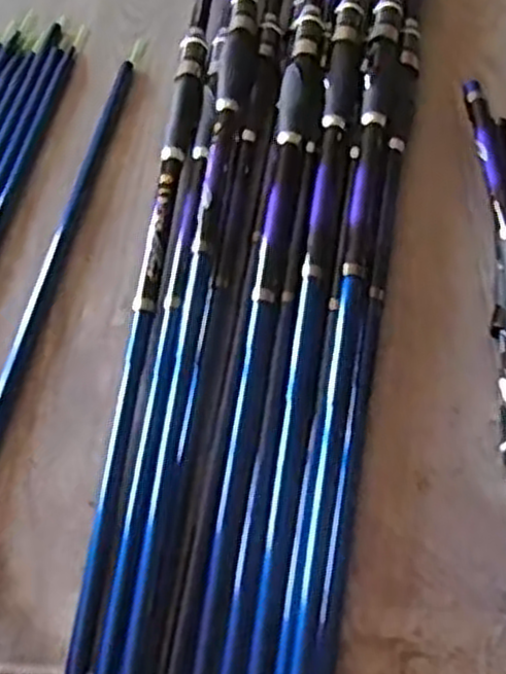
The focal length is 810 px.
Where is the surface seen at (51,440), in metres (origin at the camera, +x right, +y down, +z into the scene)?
(-0.150, 0.077, 0.603)

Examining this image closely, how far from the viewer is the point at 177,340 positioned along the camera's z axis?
0.625 meters

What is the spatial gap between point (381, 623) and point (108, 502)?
0.195 meters

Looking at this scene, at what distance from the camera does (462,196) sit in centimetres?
72.0

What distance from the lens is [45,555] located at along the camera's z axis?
21.89 inches

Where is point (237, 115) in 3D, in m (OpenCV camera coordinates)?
(-0.014, -0.203, 0.732)

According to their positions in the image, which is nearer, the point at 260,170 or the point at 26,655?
the point at 26,655

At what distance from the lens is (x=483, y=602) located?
0.533 metres

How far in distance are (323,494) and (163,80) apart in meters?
0.443

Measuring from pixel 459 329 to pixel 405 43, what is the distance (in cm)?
31.7

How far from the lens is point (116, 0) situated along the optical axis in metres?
0.902

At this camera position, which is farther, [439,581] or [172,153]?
[172,153]

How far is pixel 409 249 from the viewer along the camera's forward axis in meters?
0.680

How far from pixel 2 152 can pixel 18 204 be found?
0.193 feet

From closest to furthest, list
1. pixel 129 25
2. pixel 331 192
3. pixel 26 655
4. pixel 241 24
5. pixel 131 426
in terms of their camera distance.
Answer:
1. pixel 26 655
2. pixel 131 426
3. pixel 331 192
4. pixel 241 24
5. pixel 129 25

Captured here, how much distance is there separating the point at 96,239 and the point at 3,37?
31.4cm

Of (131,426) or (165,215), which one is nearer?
(131,426)

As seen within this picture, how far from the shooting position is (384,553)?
0.556 metres

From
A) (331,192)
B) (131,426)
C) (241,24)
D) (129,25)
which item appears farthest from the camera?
(129,25)

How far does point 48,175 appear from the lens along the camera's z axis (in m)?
0.765

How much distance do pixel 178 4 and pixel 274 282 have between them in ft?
1.319

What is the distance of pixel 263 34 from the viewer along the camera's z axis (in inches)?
31.24

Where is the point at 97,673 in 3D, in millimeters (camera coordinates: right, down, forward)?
(-97, 207, 515)
